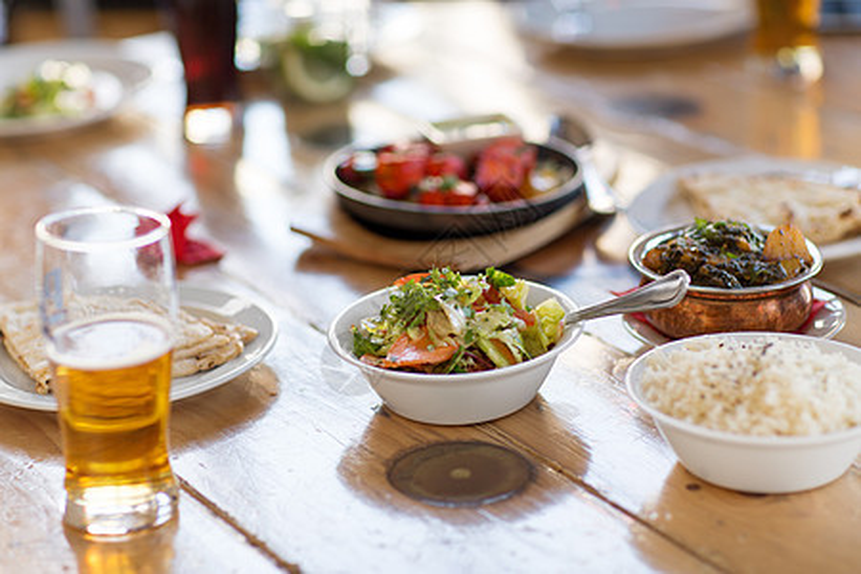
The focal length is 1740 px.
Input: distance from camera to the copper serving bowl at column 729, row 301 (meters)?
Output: The camera depth at the copper serving bowl at column 729, row 301 is 1.118 metres.
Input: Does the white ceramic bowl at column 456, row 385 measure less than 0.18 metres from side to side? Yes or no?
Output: Yes
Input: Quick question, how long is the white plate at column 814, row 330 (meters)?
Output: The object referred to as the white plate at column 814, row 330 is roughly 0.145 metres long.
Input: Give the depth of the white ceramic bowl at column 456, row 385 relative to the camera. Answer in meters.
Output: The distance between the lens and the white ceramic bowl at column 456, row 385 is 1.064 metres.
